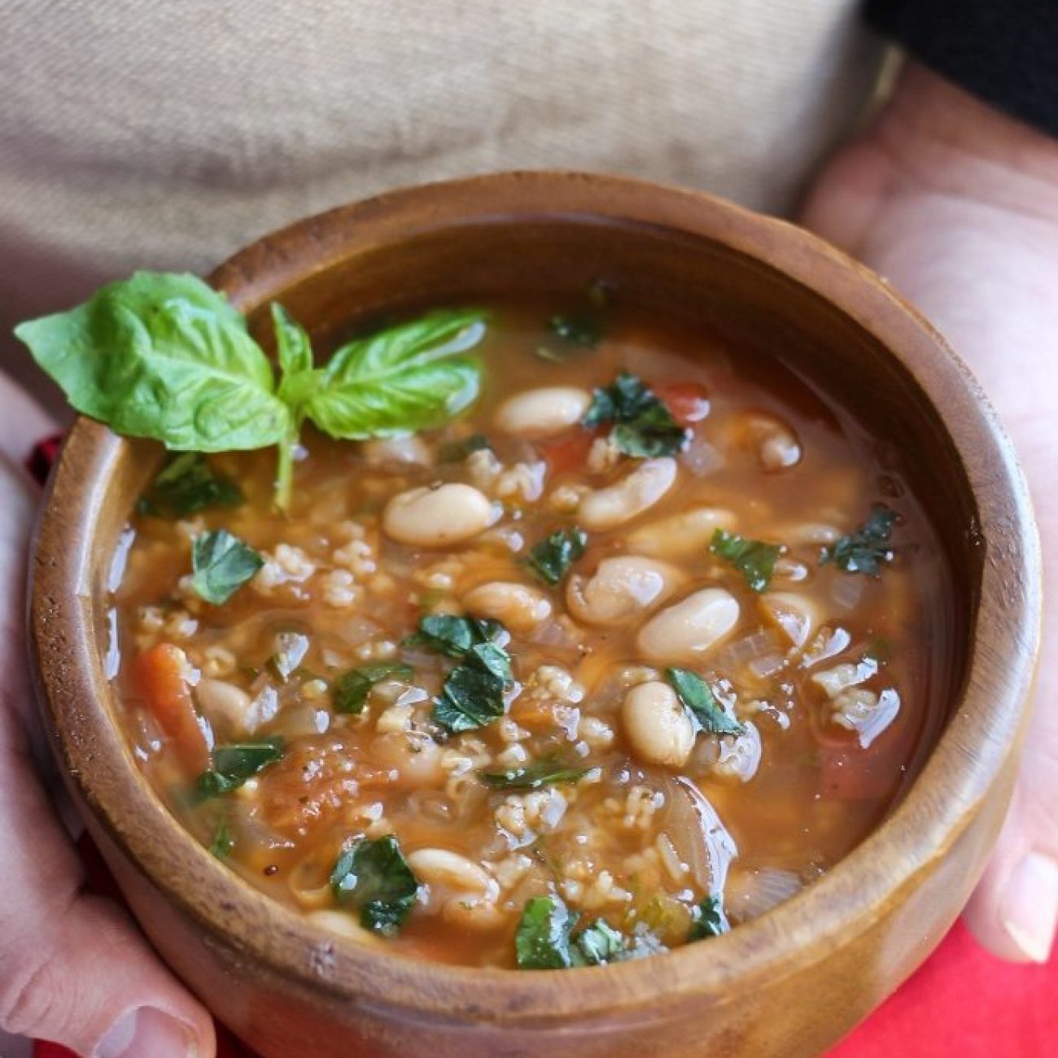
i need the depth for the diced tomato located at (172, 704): ~355 mm
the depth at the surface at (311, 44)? ~424 mm
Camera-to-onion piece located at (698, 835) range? ~338 mm
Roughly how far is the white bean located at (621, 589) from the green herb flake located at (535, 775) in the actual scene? ~35 mm
